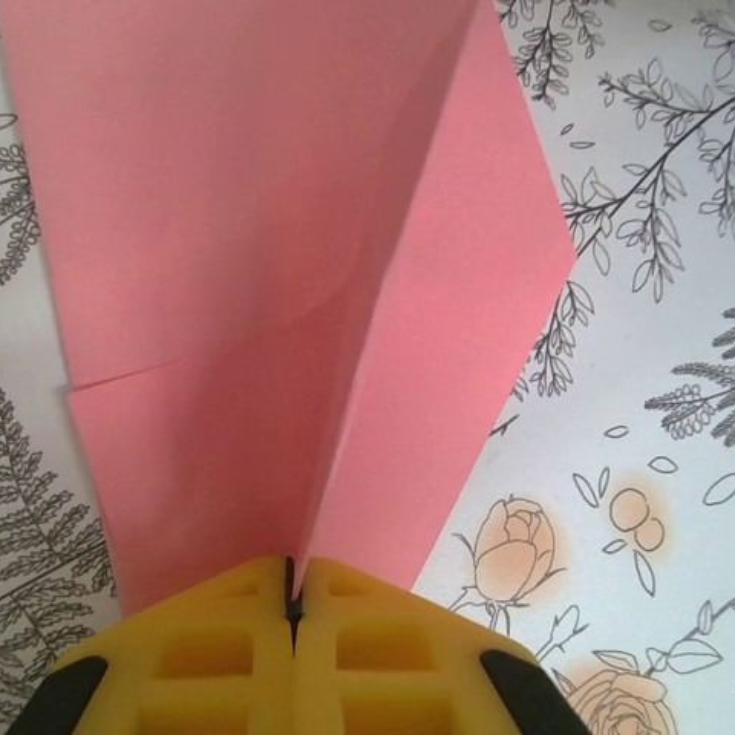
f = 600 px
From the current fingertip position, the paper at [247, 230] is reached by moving 0.3 inches to the left, 1.9 inches up and 1.3 inches forward.
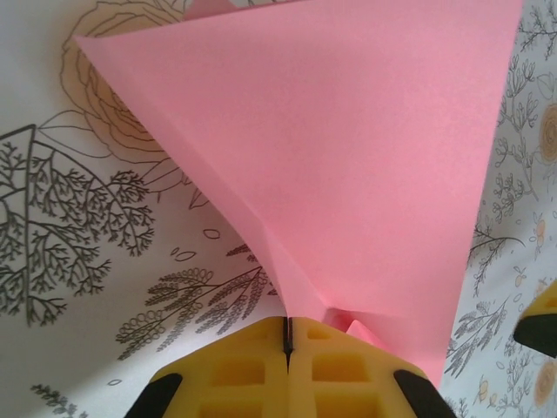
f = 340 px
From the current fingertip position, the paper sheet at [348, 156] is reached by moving 0.6 inches to the right, 1.8 inches up and 0.8 inches forward.
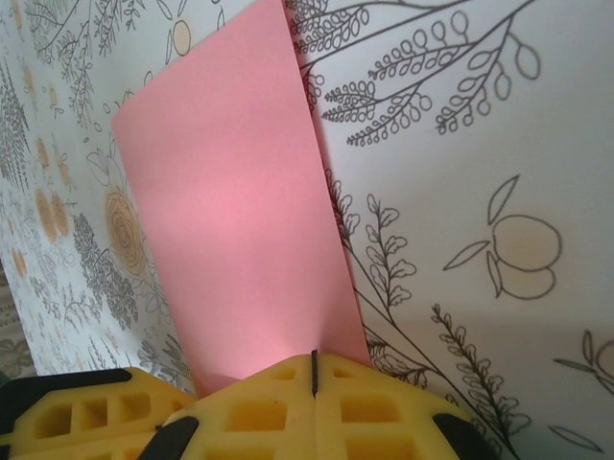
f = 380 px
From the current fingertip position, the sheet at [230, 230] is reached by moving 0.9 inches to the left, 1.0 inches up and 1.1 inches forward.
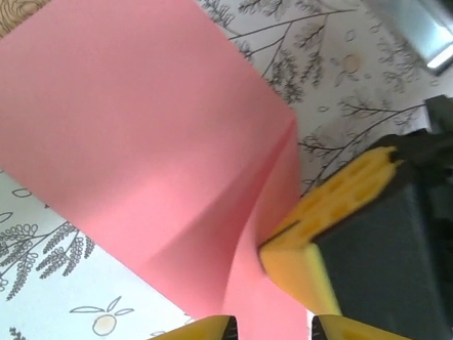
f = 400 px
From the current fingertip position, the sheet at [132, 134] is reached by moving 2.1 inches to the left, 0.9 inches up and 3.1 inches forward.
